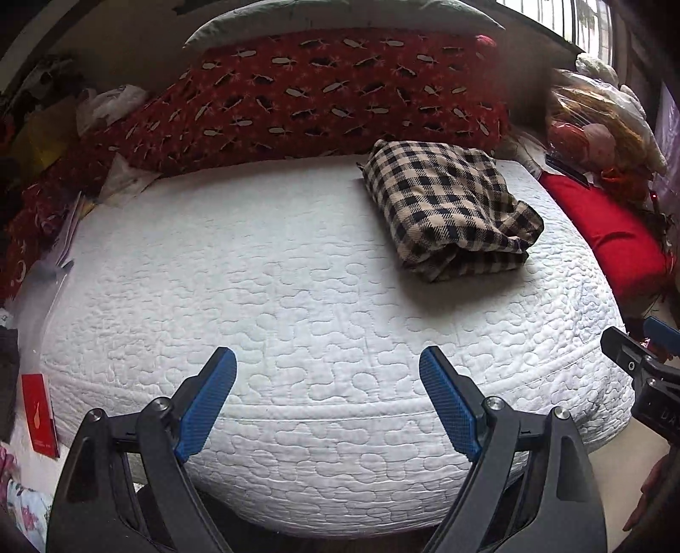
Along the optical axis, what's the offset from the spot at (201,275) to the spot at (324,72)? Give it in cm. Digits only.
10.9
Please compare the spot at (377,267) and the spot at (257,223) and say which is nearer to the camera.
spot at (377,267)
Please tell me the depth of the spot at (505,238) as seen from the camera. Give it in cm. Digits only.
24.1
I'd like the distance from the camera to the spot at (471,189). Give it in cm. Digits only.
28.5
